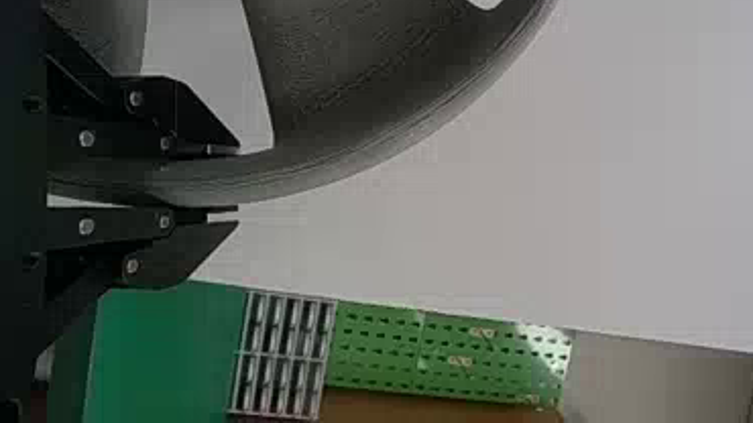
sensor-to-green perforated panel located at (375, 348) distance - 129.1 cm
